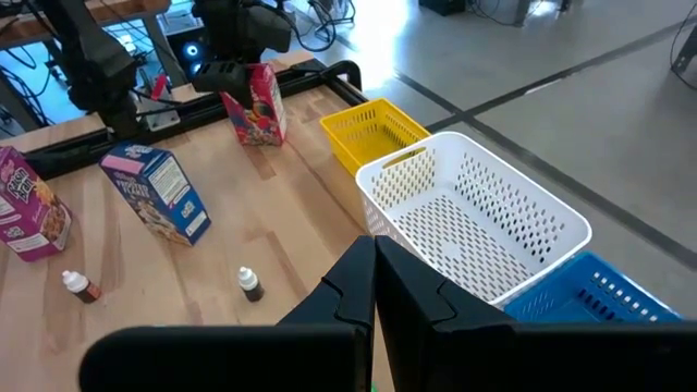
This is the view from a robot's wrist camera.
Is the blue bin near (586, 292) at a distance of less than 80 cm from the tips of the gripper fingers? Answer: yes
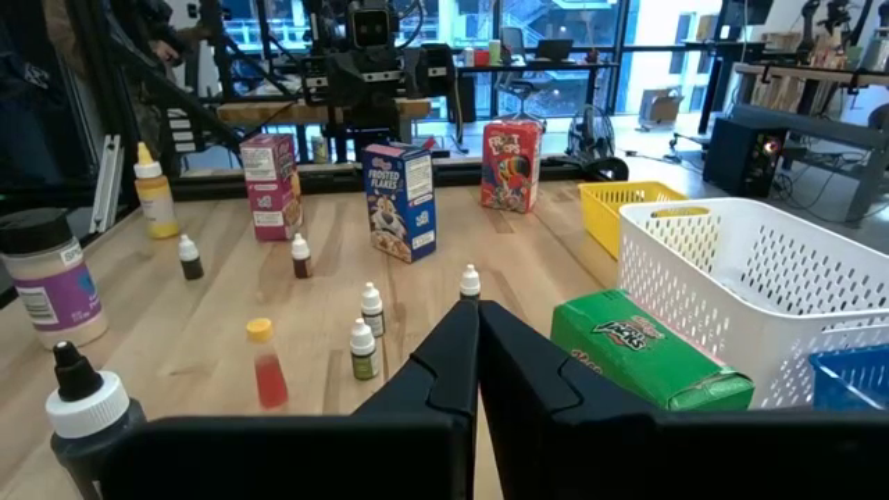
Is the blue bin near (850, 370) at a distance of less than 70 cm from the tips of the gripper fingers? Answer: yes
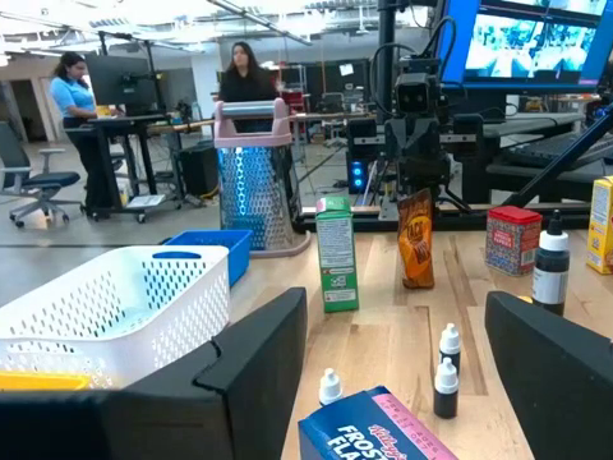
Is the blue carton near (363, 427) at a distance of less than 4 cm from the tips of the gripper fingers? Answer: no
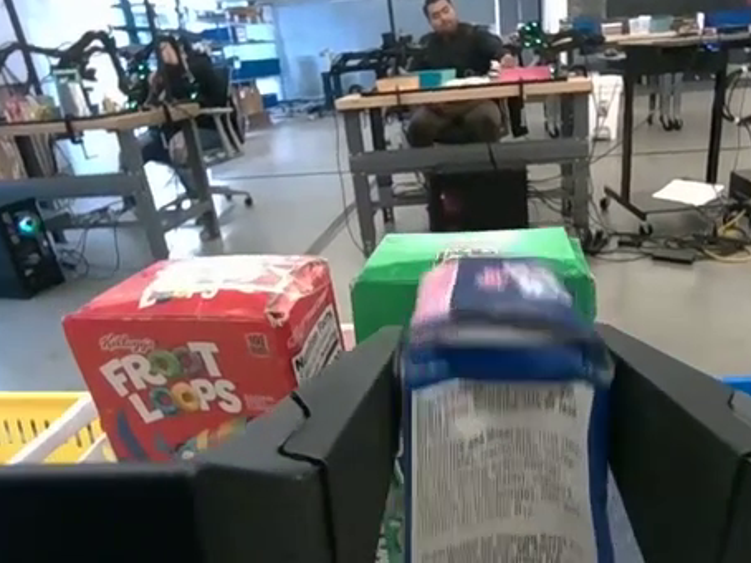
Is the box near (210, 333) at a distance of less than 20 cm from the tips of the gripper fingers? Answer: yes
